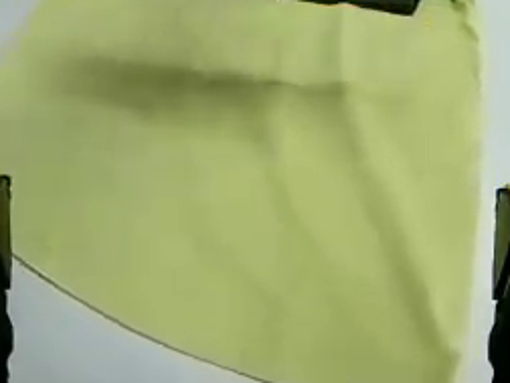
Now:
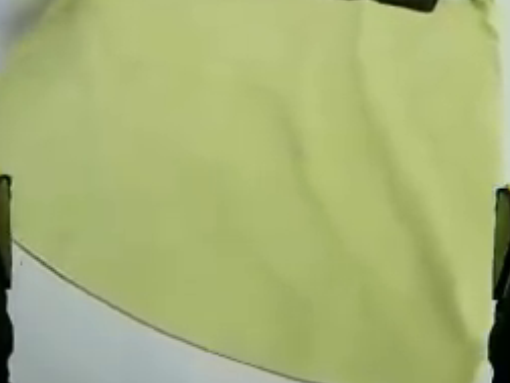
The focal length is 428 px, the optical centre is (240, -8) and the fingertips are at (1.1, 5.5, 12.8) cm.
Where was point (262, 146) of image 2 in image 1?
[240, 152]
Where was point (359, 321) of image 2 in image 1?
[333, 326]
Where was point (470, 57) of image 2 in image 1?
[450, 59]
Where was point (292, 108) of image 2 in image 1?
[271, 113]
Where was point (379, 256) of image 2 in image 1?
[354, 262]
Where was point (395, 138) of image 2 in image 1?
[371, 142]
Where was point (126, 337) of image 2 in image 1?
[110, 340]
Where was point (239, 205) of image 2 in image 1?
[218, 210]
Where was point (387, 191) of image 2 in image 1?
[363, 196]
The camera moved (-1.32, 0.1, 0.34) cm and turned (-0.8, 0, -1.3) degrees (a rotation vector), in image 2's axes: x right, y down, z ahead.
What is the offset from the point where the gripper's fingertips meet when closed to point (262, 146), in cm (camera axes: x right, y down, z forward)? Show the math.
Same point in image 1: (240, 152)
Lens distortion: small
Without the rotation = (240, 152) rotated by (0.8, 0, 1.3) degrees = (236, 145)
Shift in x = 236 - 262 = -26 px
Pixels from centre = 236 - 240 = -4 px
Depth = (focal length * move right - pixels from centre * move ahead) / shift = (428 * (-1.32) - (-4) * 0.34) / (-26) = (-564.96 - (-1.36)) / (-26) = -563.6 / (-26) = 21.7 cm
Right of the camera ~ 1.2 cm
Down from the camera ~ 8.2 cm
From the fingertips = (right, down, depth) - fingertips = (1.2, 8.2, 21.7) - (1.1, 5.5, 12.8) = (0.1, 2.7, 8.9) cm
Between the fingers? no
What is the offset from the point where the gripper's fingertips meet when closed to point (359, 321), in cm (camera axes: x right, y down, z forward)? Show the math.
Same point in image 1: (333, 326)
Lens distortion: too large to triangulate
Estimated depth ~ 13.0 cm
Right of the camera ~ 4.8 cm
Down from the camera ~ 13.3 cm
From the fingertips = (right, down, depth) - fingertips = (4.8, 13.3, 13.0) - (1.1, 5.5, 12.8) = (3.7, 7.8, 0.2) cm
Between the fingers? no
